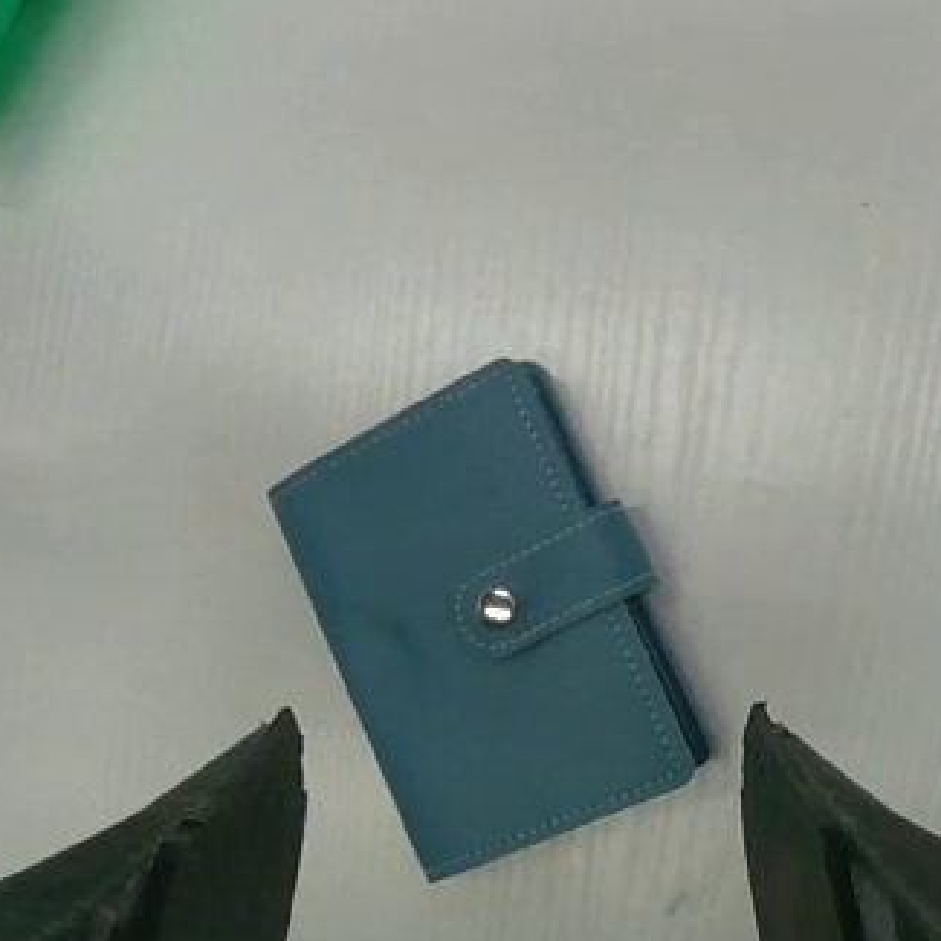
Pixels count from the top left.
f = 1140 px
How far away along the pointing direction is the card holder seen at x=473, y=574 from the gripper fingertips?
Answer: Approx. 9 centimeters.
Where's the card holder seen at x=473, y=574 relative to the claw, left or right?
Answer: Left.
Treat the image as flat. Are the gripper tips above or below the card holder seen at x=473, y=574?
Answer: Below.
